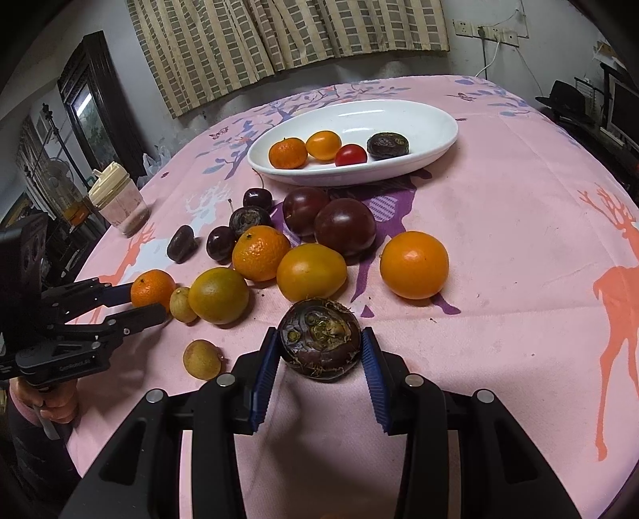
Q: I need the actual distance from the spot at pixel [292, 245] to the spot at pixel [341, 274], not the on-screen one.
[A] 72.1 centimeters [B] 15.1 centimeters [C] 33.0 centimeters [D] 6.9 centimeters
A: D
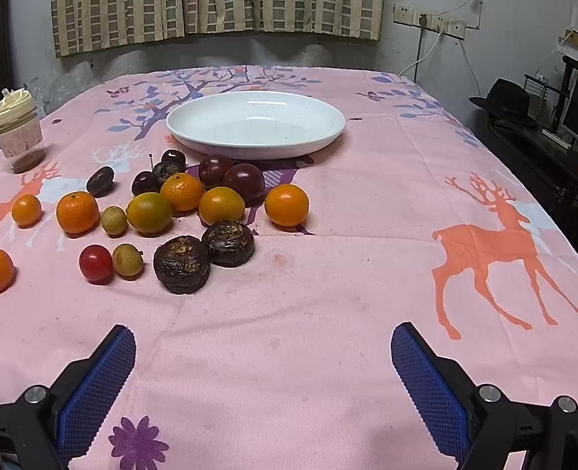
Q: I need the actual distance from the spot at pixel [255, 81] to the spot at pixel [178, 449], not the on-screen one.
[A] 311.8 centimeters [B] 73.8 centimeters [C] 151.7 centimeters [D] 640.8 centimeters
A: B
